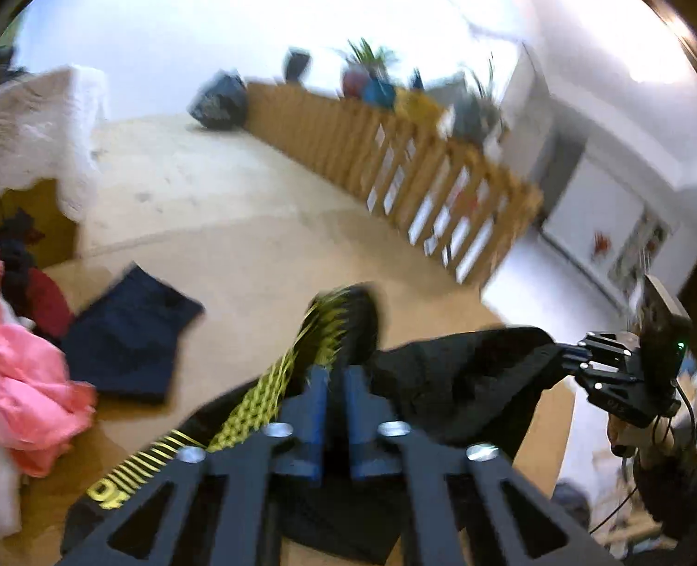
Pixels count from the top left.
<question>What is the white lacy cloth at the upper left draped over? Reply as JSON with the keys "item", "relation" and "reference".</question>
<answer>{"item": "white lacy cloth", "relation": "on", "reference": "wooden piece of furniture"}</answer>
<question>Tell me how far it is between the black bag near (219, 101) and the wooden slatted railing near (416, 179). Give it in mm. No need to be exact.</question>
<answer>1002 mm</answer>
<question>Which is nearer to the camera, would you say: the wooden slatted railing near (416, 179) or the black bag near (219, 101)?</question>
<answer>The wooden slatted railing is the nearer one.</answer>
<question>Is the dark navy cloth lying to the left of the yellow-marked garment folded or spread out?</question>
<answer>It looks folded into a compact shape.</answer>
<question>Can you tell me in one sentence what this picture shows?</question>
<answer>A black garment with yellow markings is spread on a wooden surface and held up at one side by a robotic gripper, with other clothes to the left and potted plants along a slatted wooden railing behind.</answer>
